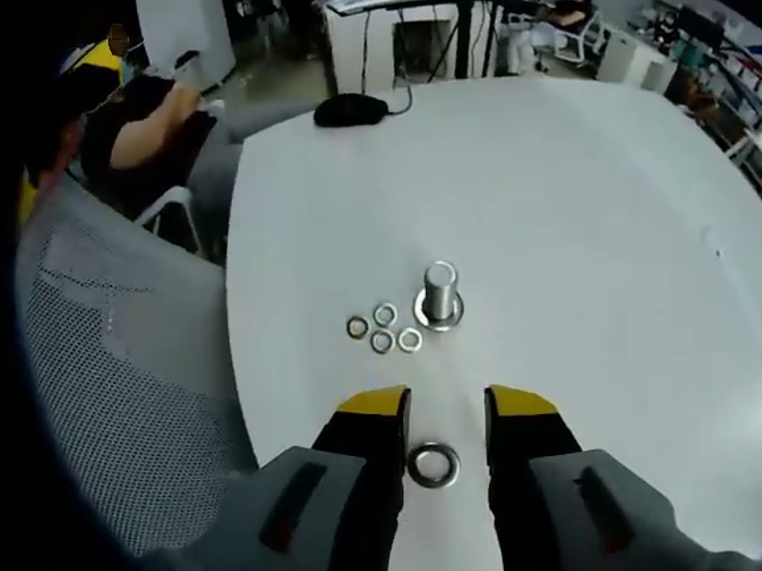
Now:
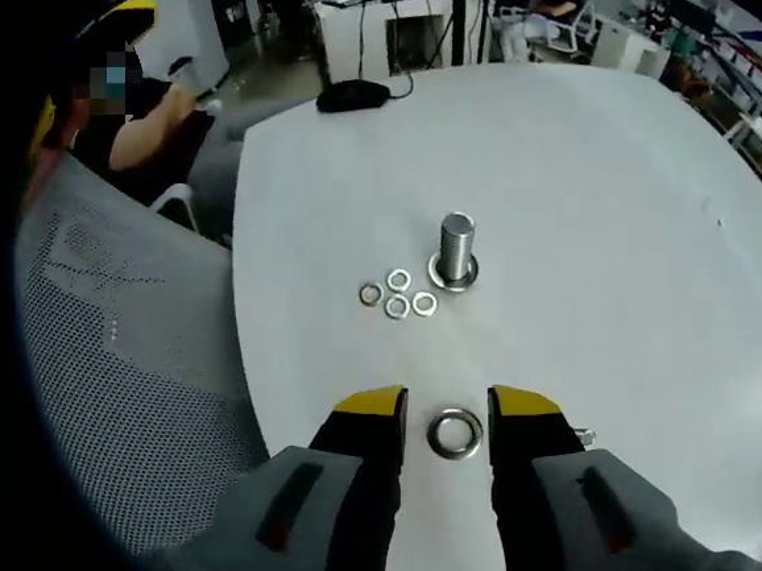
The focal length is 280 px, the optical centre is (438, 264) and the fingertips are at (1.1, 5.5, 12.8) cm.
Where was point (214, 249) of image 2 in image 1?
[208, 269]
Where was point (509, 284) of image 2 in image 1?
[498, 316]
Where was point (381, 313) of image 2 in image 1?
[367, 346]
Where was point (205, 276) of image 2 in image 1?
[199, 294]
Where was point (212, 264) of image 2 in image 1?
[207, 283]
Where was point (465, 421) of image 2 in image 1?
[443, 453]
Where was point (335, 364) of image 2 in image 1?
[322, 392]
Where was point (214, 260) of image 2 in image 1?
[208, 279]
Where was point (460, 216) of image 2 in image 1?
[444, 267]
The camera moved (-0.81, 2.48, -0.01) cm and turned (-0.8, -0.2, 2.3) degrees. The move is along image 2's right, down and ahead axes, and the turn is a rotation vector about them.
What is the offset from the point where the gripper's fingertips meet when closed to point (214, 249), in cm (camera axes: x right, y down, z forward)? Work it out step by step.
Match in image 1: (208, 269)
Lens distortion: too large to triangulate
Depth ≈ 20.9 cm
Right of the camera ≈ -22.1 cm
Down from the camera ≈ -1.5 cm
Offset = (right, down, depth) - fingertips = (-22.1, -1.5, 20.9) - (1.1, 5.5, 12.8) = (-23.2, -7.0, 8.1) cm
Is that point where the fingertips would close? no
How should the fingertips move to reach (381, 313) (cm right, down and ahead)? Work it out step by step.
Match in image 1: (367, 346)
Lens distortion: too large to triangulate
Depth ≈ 19.8 cm
Right of the camera = (x - centre x) · depth / focal length = (381 - 438) · 19.8 / 280 = -4.0 cm
Down from the camera = (y - centre y) · depth / focal length = (313 - 264) · 19.8 / 280 = 3.5 cm
Offset = (right, down, depth) - fingertips = (-4.0, 3.5, 19.8) - (1.1, 5.5, 12.8) = (-5.1, -2.0, 7.0) cm
Is that point where the fingertips would close? no
